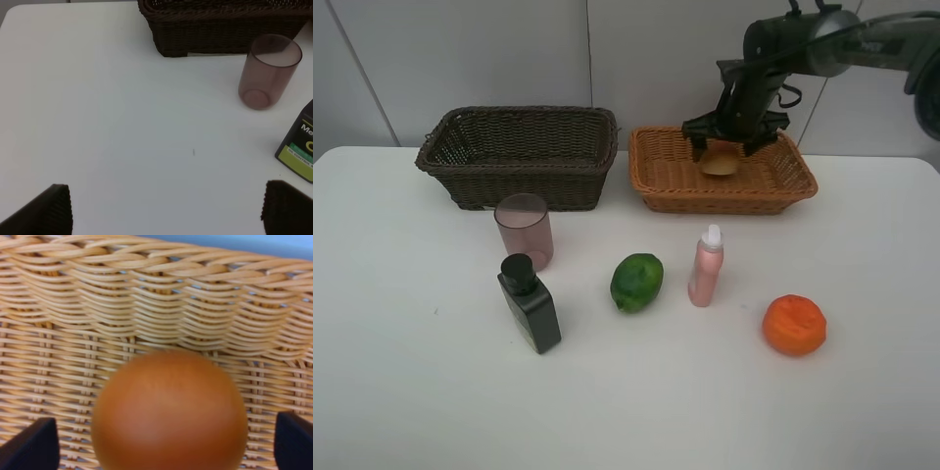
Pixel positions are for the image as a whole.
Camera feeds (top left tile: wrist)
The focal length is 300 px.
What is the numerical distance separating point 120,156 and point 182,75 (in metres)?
0.196

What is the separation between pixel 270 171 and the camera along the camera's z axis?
40.8 cm

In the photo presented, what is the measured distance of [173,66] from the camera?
1.802 ft

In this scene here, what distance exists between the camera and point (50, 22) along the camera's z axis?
0.644m

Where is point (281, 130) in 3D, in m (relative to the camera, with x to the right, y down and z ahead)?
(0.189, 0.024, 0.454)

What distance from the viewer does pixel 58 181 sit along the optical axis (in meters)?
0.400

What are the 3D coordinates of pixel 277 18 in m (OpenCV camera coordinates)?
(0.191, -0.153, 0.474)

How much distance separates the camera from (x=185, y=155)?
1.393 ft

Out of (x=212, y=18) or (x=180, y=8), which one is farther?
(x=180, y=8)

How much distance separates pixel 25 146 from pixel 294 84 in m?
0.449

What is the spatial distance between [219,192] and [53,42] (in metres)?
0.432

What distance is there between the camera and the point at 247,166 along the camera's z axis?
0.414 meters

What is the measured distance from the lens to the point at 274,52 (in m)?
0.437

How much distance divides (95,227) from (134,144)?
127 millimetres

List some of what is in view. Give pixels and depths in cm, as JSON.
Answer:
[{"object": "black bottle", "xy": [299, 154], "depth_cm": 37.8}]

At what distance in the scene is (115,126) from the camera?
46.0cm

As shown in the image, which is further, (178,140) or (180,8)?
(180,8)

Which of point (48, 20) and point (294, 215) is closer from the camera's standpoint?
point (294, 215)
